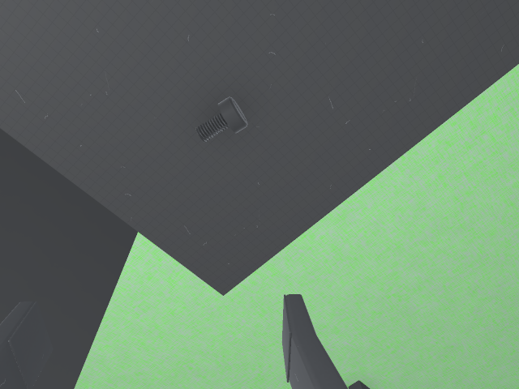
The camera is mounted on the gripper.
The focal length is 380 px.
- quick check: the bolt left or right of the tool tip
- Right.
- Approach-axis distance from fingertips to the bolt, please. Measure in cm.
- 23cm.
